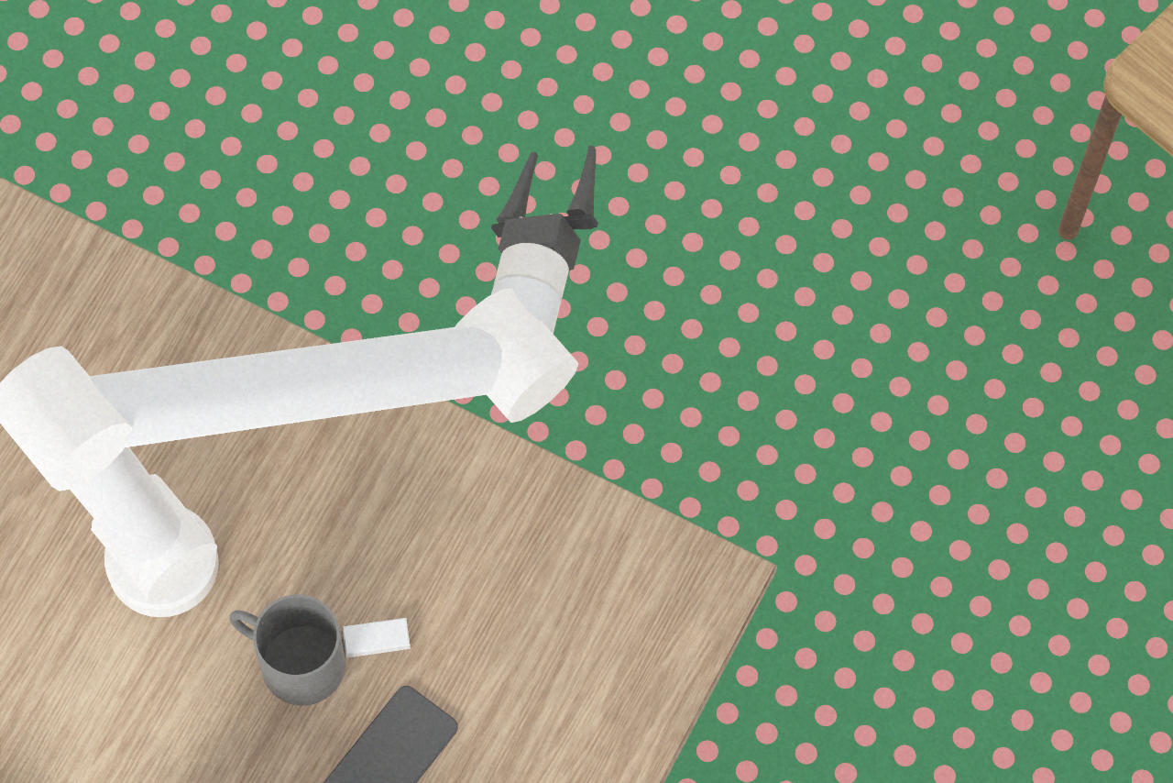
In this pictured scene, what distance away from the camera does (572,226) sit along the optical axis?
3.387 m

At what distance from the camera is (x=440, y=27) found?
189.36 inches

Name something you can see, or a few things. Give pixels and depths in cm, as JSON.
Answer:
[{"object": "mug", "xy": [296, 648], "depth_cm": 355.7}]

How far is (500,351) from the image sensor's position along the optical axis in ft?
10.748

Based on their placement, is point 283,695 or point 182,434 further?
point 283,695

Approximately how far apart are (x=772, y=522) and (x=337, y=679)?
3.777 ft

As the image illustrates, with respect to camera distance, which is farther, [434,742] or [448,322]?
[448,322]

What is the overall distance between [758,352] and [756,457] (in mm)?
152

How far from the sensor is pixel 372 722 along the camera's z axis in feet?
11.568

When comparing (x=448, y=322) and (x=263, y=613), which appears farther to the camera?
(x=448, y=322)

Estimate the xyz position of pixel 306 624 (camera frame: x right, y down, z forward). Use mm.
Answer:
(-293, 244, 3561)

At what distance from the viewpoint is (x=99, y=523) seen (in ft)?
11.025

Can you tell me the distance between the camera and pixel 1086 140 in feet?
15.615

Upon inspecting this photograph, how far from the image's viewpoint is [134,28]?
15.758ft

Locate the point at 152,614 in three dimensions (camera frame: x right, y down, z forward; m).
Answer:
(-0.455, 0.234, 3.562)

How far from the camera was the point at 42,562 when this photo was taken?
3.592 meters

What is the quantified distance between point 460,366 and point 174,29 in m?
1.688

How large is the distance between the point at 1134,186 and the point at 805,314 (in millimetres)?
502
